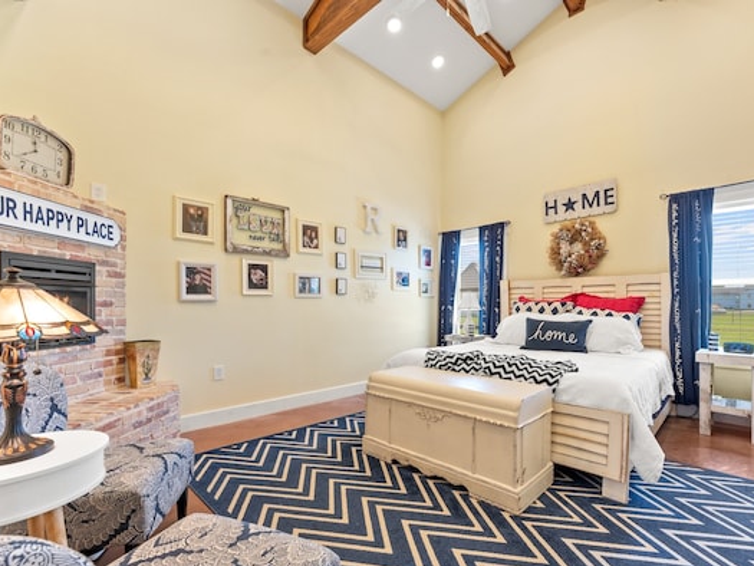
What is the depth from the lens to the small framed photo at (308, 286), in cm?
391.3
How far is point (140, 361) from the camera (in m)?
2.65
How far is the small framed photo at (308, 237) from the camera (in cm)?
390.8
